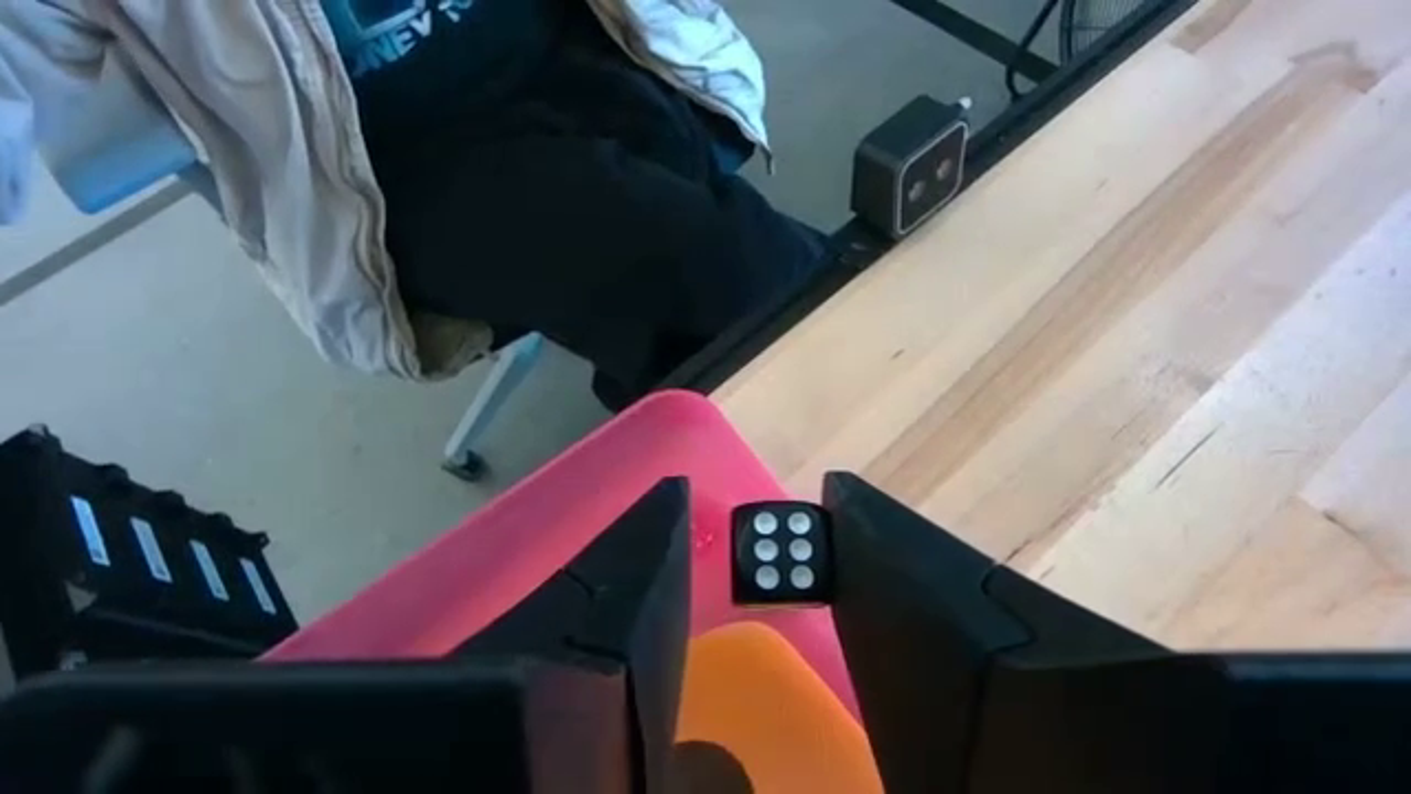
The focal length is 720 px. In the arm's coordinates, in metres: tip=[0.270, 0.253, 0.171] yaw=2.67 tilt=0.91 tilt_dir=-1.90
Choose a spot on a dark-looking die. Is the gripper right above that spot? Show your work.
Dark-looking die: pixel (783, 552)
Spot straight below the gripper: (771, 516)
Error right in the image ≈ 0.002 m
Error up in the image ≈ -0.009 m
Image right, in the arm's axes = (cos(yaw), sin(yaw)) = (cos(2.67), sin(2.67)) = (-0.891, 0.454)
Image up, in the arm's axes = (-sin(yaw), cos(yaw)) = (-0.454, -0.891)
Move = error right × image right + error up × image up = 0.002 × (-0.891, 0.454) + (-0.009) × (-0.454, -0.891) = (0.002, 0.009) m
Target = tip + move = (0.270, 0.253) + (0.002, 0.009) = (0.272, 0.262) m
Distance to move = √(0.002² + 0.009²) = 0.009 m
Lined up (within 0.02 m)? 0.009 < 0.02, so yes
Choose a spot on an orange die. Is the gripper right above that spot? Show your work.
Orange die: pixel (750, 706)
Spot straight below the gripper: (771, 516)
Error right in the image ≈ -0.007 m
Error up in the image ≈ -0.024 m
Image right, in the arm's axes = (cos(yaw), sin(yaw)) = (cos(2.67), sin(2.67)) = (-0.891, 0.454)
Image up, in the arm's axes = (-sin(yaw), cos(yaw)) = (-0.454, -0.891)
Move = error right × image right + error up × image up = -0.007 × (-0.891, 0.454) + (-0.024) × (-0.454, -0.891) = (0.017, 0.018) m
Target = tip + move = (0.270, 0.253) + (0.017, 0.018) = (0.287, 0.271) m
Distance to move = √(0.017² + 0.018²) = 0.025 m
Lined up (within 0.02 m)? 0.025 ≥ 0.02, so no
